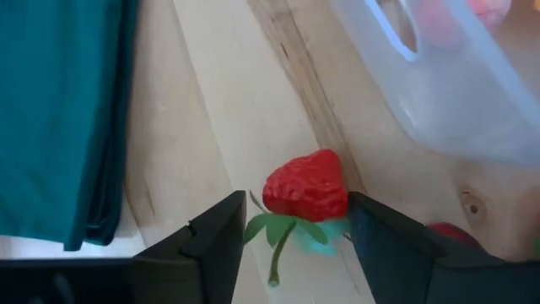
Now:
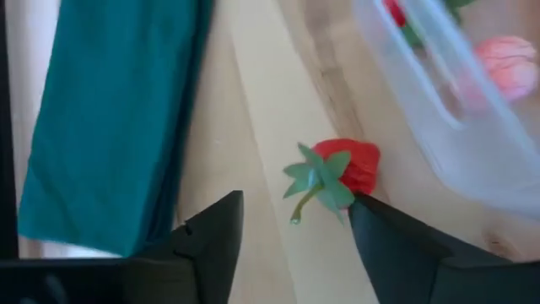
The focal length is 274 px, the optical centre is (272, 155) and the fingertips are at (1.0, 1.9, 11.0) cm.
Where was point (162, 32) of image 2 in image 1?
out of view
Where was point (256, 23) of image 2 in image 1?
out of view
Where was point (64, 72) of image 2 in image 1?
out of view
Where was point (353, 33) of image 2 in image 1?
out of view
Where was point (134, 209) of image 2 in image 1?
[72, 190]
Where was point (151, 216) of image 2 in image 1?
[91, 195]
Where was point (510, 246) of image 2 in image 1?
[481, 195]
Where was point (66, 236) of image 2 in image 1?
[6, 229]
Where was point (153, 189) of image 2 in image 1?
[90, 164]
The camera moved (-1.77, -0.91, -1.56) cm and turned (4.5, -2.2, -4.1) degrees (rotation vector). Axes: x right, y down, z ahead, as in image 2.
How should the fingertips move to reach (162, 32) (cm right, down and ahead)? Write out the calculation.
Match in image 1: out of view, so can't triangulate
Depth by eye ≈ 16.9 cm
Right of the camera = (x - centre x) · depth / focal length = (162 - 272) · 16.9 / 274 = -6.8 cm
Down from the camera = (y - centre y) · depth / focal length = (32 - 155) · 16.9 / 274 = -7.6 cm
Offset = (right, down, depth) - fingertips = (-6.8, -7.6, 16.9) - (1.0, 1.9, 11.0) = (-7.8, -9.5, 5.9) cm
Between the fingers? no
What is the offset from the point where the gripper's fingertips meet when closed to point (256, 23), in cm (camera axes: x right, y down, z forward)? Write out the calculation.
Match in image 1: out of view, so can't triangulate
Depth by eye ≈ 16.3 cm
Right of the camera = (x - centre x) · depth / focal length = (256 - 272) · 16.3 / 274 = -1.0 cm
Down from the camera = (y - centre y) · depth / focal length = (23 - 155) · 16.3 / 274 = -7.9 cm
Offset = (right, down, depth) - fingertips = (-1.0, -7.9, 16.3) - (1.0, 1.9, 11.0) = (-2.0, -9.8, 5.3) cm
Between the fingers? no
